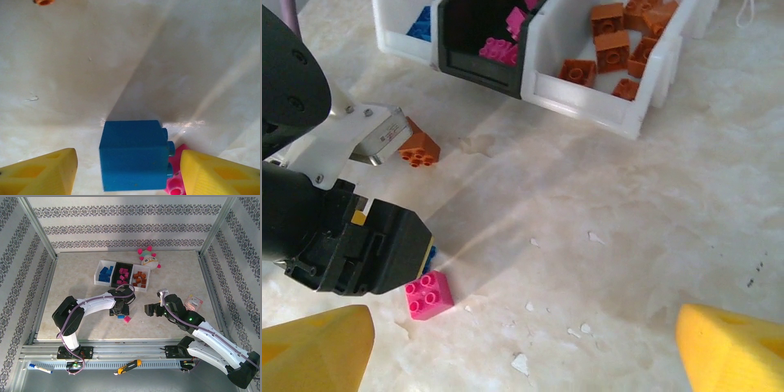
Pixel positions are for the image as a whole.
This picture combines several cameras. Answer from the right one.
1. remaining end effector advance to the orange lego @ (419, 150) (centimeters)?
25.2 cm
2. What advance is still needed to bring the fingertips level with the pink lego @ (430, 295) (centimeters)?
13.9 cm
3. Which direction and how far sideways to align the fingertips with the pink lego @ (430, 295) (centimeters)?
Left by 7.8 cm
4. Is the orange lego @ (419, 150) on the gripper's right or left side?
Left
